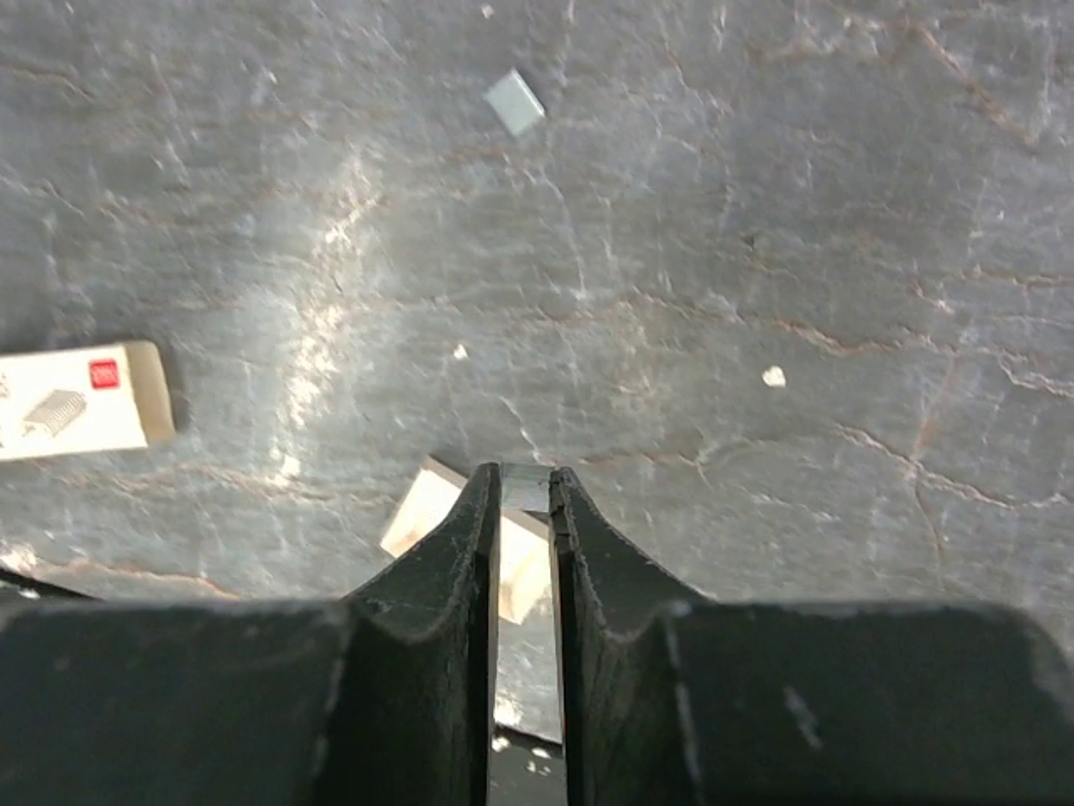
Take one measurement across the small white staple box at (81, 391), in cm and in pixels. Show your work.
Real size ≈ 3.0 cm
Edge pixels: (78, 350), (87, 450)
Size in pixels = √((87 − 78)² + (450 − 350)²) = 100 px
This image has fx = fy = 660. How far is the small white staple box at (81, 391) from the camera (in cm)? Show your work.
Depth = focal length × real size / size in pixels = 660 × 3.0 / 100 = 19.8 cm
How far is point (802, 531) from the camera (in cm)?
21.8
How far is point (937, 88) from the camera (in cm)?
18.6
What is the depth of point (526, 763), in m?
0.239
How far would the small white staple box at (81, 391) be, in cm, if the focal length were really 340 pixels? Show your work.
Depth = focal length × real size / size in pixels = 340 × 3.0 / 100 = 10.2 cm
